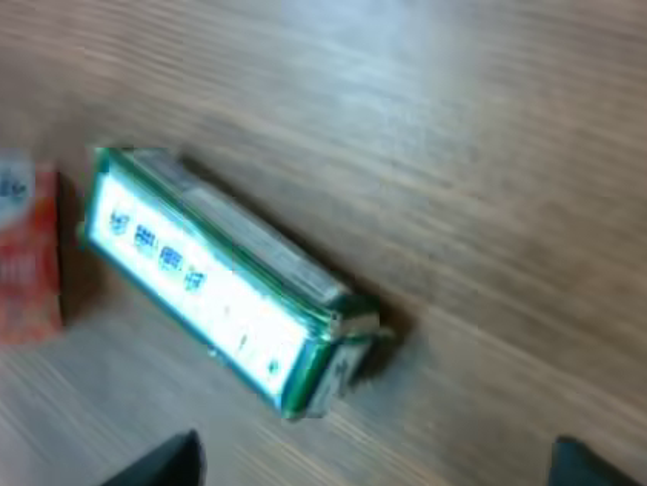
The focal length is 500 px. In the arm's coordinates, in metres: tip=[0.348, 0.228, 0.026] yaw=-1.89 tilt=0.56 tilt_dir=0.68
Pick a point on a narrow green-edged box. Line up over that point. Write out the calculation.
Narrow green-edged box: at (278, 317)
Where the gripper would land: (446, 390)
Error right in the image ~ -0.034 m
Error up in the image ~ 0.020 m
Image right, in the arm's axes = (cos(yaw), sin(yaw)) = (cos(-1.89), sin(-1.89)) = (-0.314, -0.949)
Image up, in the arm's axes = (-sin(yaw), cos(yaw)) = (0.949, -0.314)
Move = error right * image right + error up * image up = -0.034 * (-0.314, -0.949) + 0.020 * (0.949, -0.314) = (0.030, 0.026) m
Target = tip + move = (0.348, 0.228) + (0.030, 0.026) = (0.378, 0.254) m
Length of the move = sqrt(0.030**2 + 0.026**2) = 0.040 m
Lined up before the move (within 0.02 m)? 0.040 >= 0.02, so no
